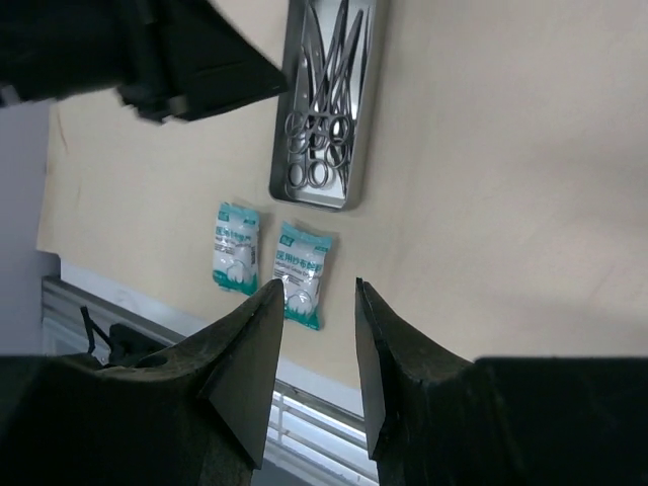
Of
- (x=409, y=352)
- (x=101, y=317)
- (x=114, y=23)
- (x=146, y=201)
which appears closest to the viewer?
(x=409, y=352)

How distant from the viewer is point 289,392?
0.441m

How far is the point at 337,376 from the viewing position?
40.6 cm

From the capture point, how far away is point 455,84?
12.69 inches

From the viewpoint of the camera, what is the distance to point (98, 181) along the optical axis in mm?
565

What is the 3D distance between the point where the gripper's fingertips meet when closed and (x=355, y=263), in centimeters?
23.5

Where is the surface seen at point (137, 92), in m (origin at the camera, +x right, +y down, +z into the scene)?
(-0.109, -0.083, 0.220)

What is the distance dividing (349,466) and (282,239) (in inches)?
9.72

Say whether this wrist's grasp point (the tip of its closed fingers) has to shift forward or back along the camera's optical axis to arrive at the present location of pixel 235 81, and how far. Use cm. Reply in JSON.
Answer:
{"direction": "forward", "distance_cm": 9.9}

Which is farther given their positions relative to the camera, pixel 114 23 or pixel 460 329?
pixel 460 329

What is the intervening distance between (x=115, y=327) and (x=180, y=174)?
10.06 inches

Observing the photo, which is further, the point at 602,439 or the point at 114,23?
the point at 114,23

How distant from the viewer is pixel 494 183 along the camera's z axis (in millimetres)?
316

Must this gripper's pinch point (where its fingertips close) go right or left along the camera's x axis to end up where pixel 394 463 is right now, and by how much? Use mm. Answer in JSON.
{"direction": "right", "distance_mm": 16}

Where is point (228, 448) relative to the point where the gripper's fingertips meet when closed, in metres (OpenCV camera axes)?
(-0.016, 0.023, -0.070)

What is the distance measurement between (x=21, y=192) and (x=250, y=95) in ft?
1.832

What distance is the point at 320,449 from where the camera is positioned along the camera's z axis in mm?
429

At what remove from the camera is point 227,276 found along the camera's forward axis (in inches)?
17.20

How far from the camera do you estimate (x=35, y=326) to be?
0.676 meters

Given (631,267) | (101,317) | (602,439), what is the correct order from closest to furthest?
(602,439), (631,267), (101,317)

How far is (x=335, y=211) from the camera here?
367 mm

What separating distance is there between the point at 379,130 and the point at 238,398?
308 mm

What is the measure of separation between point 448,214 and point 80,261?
0.561 meters

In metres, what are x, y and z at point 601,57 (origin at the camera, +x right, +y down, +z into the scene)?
(0.189, -0.129, 0.275)

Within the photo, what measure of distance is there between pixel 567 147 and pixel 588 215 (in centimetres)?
5.2

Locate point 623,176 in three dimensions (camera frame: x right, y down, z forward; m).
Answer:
(0.204, -0.045, 0.276)

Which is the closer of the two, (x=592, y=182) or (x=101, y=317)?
(x=592, y=182)
